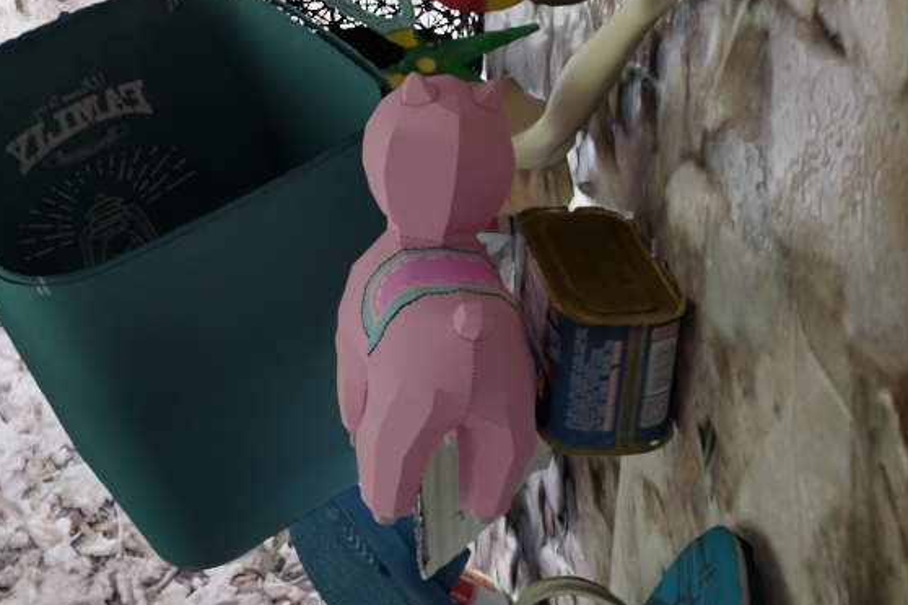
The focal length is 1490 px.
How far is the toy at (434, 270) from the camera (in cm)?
56.5
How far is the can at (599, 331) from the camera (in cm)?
57.9
